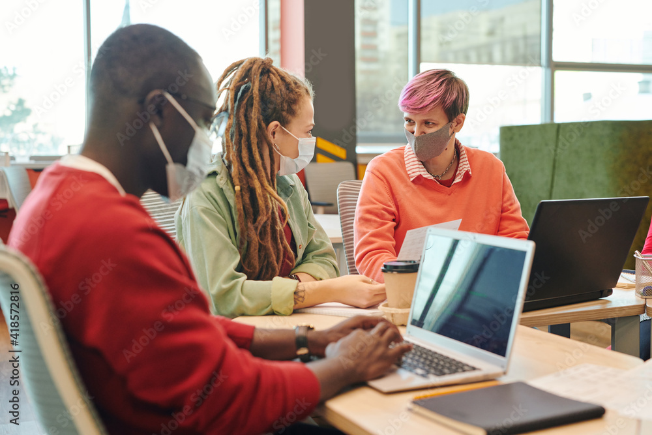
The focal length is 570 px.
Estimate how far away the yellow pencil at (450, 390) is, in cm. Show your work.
Opposite edges: (413, 397), (498, 381)
True size across the line of sight ≈ 13.1 cm
Size in the image = sqrt((498 - 413)^2 + (397 - 381)^2) = 86 px
Depth = focal length * true size / size in the image = 570 * 13.1 / 86 = 86.8 cm
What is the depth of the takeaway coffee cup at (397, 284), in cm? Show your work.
Opposite edges: (400, 260), (400, 308)
True size across the line of sight ≈ 10.3 cm
Size in the image = 308 - 260 = 48 px
Depth = focal length * true size / size in the image = 570 * 10.3 / 48 = 122.3 cm
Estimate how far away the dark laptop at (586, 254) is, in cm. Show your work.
Opposite edges: (523, 311), (648, 198)
True size across the line of sight ≈ 40.4 cm
Size in the image = sqrt((648 - 523)^2 + (311 - 198)^2) = 169 px
Depth = focal length * true size / size in the image = 570 * 40.4 / 169 = 136.3 cm
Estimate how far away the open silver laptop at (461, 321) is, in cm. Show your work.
Opposite edges: (473, 233), (435, 387)
True size across the line of sight ≈ 26.6 cm
Size in the image = sqrt((473 - 435)^2 + (387 - 233)^2) = 159 px
Depth = focal length * true size / size in the image = 570 * 26.6 / 159 = 95.4 cm
